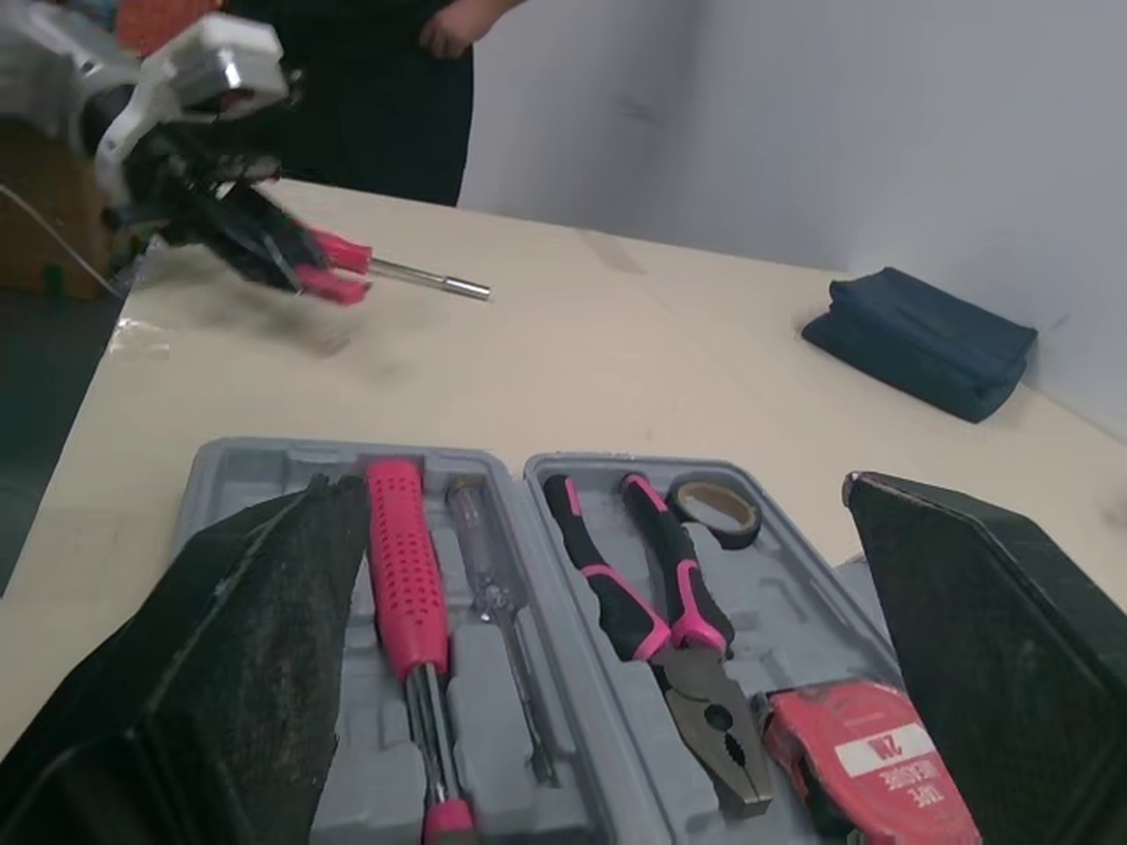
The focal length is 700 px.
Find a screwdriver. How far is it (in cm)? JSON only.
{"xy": [405, 567], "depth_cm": 23.5}
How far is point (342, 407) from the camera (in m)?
0.346
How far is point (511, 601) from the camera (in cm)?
24.2
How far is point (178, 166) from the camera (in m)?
0.352
